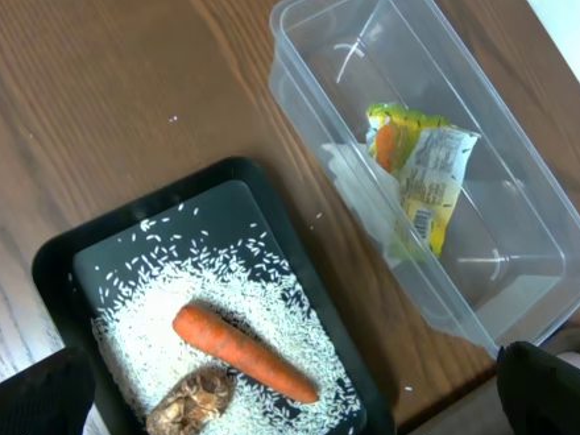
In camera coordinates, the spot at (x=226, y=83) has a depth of 401 millimeters.
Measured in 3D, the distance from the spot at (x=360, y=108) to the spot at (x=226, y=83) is 134 millimeters.
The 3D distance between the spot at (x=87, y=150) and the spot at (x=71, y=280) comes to 109 millimeters.
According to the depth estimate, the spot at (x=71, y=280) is 344 millimeters from the camera.
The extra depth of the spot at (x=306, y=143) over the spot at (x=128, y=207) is 58 millimeters.
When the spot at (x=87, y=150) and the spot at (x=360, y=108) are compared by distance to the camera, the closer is the spot at (x=87, y=150).
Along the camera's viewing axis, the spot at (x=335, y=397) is 373 millimeters out.
